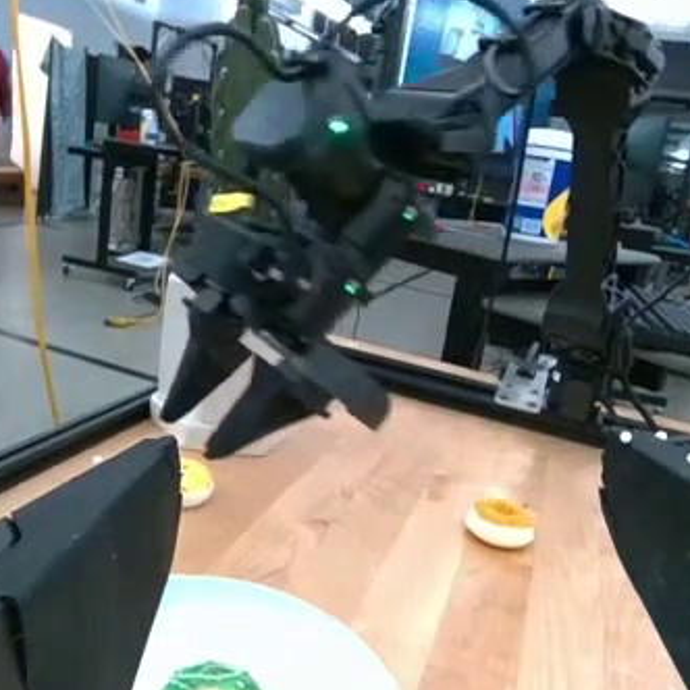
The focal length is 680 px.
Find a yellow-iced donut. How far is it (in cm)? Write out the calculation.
Pixel: (499, 522)
Opposite edges: (470, 507), (533, 538)
Apparent size = sqrt((533 - 470)^2 + (538 - 507)^2) = 70 px
True size: about 5.0 cm
Distance = focal length * true size / apparent size = 680 * 5.0 / 70 = 48.6 cm
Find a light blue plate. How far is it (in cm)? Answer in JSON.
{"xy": [231, 622], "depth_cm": 35.8}
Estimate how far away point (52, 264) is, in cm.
469.5
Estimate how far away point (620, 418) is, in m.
0.74
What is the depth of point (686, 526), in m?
0.08
